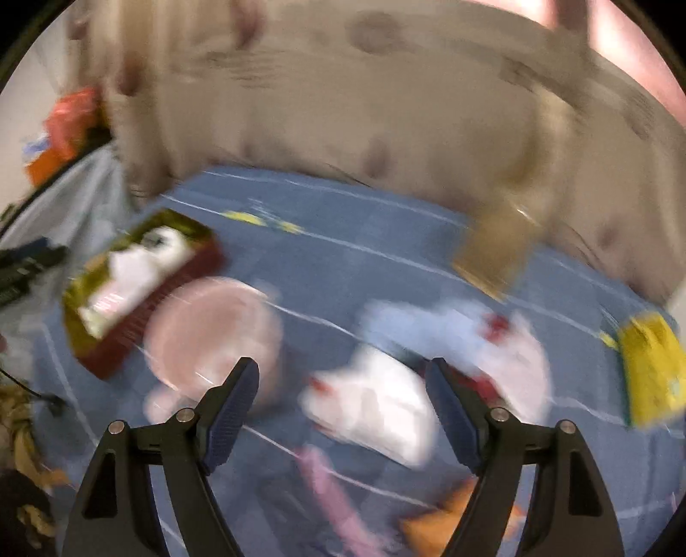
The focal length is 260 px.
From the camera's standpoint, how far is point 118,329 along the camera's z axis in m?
0.202

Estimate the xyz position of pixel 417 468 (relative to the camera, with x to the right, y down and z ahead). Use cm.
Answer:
(5.9, 14.0, 16.7)

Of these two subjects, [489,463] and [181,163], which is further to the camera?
[181,163]

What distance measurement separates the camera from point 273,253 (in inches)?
13.10

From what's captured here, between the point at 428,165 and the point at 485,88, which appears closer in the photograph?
the point at 485,88

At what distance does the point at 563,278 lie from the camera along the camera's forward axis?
30.4 centimetres

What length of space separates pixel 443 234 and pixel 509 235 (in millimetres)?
137

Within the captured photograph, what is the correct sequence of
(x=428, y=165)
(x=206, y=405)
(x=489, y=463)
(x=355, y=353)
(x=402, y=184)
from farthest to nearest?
(x=402, y=184) > (x=428, y=165) > (x=355, y=353) > (x=206, y=405) > (x=489, y=463)

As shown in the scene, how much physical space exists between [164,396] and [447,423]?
169 millimetres

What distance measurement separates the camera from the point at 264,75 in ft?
1.078

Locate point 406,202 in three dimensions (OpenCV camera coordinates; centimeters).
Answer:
(10.7, -14.8, 41.6)

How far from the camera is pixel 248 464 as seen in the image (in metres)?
0.161

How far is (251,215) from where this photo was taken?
0.394 metres

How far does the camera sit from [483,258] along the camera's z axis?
0.889 ft

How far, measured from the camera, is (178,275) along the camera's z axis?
0.844ft

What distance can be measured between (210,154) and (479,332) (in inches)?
27.39

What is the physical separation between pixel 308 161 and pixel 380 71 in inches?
8.83
